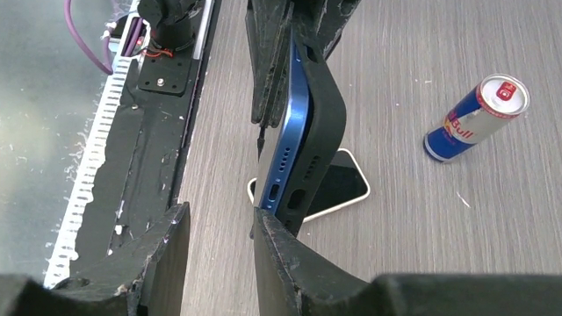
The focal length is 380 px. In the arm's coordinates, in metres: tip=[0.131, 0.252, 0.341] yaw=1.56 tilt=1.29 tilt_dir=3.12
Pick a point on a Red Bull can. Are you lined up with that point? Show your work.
Red Bull can: pixel (495, 101)
Spot straight below the gripper: (216, 295)
Offset right in the image ≈ 0.296 m
Offset up in the image ≈ 0.185 m
Image right, in the arm's axes = (cos(yaw), sin(yaw)) = (cos(1.56), sin(1.56)) = (0.011, 1.000)
Image up, in the arm's axes = (-sin(yaw), cos(yaw)) = (-1.000, 0.011)
Move = offset right × image right + offset up × image up = 0.296 × (0.011, 1.000) + 0.185 × (-1.000, 0.011) = (-0.182, 0.298) m
Goal = tip + move = (0.131, 0.252) + (-0.182, 0.298) = (-0.051, 0.550) m
Length of the move = √((-0.182)² + 0.298²) = 0.349 m
Lined up (within 0.02 m)? 0.349 ≥ 0.02, so no
